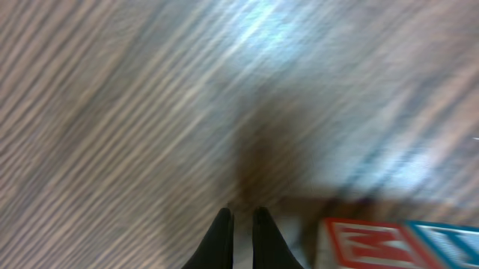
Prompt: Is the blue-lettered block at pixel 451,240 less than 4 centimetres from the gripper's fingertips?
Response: no

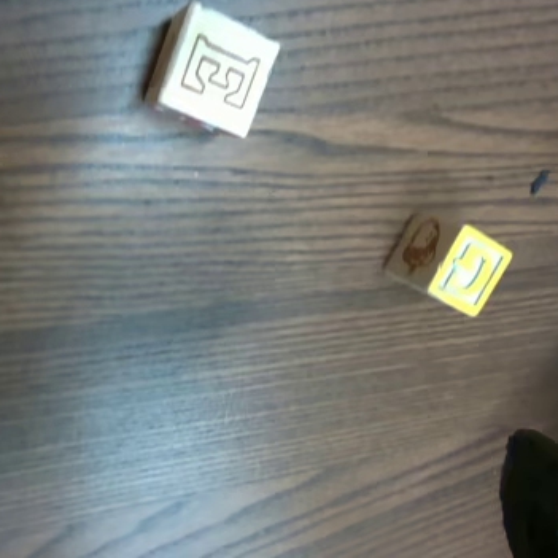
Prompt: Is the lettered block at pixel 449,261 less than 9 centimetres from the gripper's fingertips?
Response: no

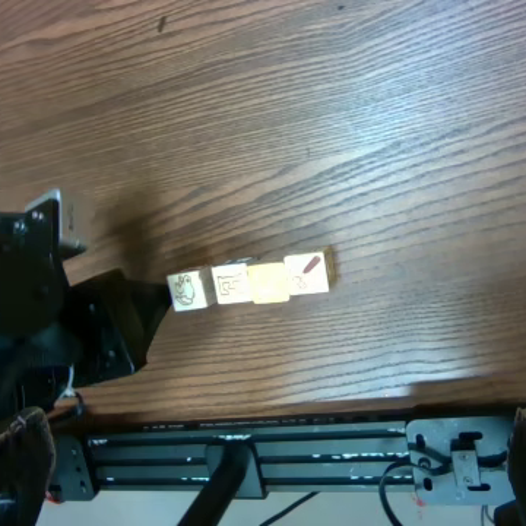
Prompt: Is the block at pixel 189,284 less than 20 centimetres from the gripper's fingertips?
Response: no

